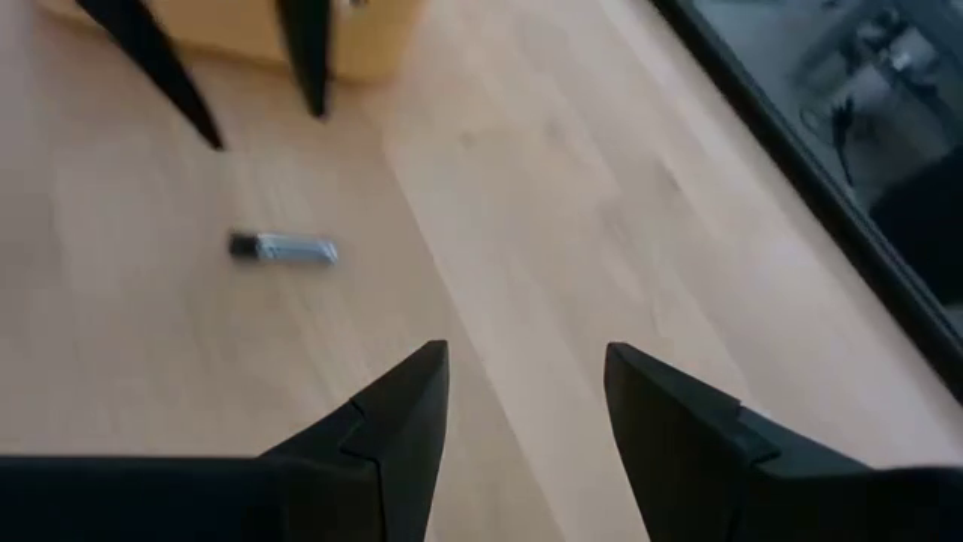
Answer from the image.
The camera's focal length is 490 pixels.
How far should the hand move laterally to line up with the stray battery (m)? Use signs: + is right.
Answer:
-0.11
How far away along the pointing direction is the stray battery from the gripper fingertips (m)?
Answer:
0.10
